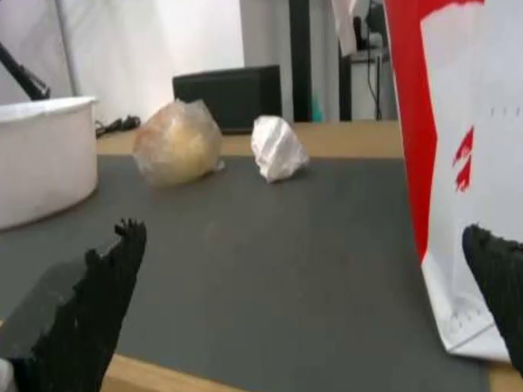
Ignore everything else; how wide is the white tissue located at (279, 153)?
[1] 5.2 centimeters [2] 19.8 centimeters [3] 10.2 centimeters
1
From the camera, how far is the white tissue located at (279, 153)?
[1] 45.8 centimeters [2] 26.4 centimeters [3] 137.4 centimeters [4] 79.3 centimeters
1
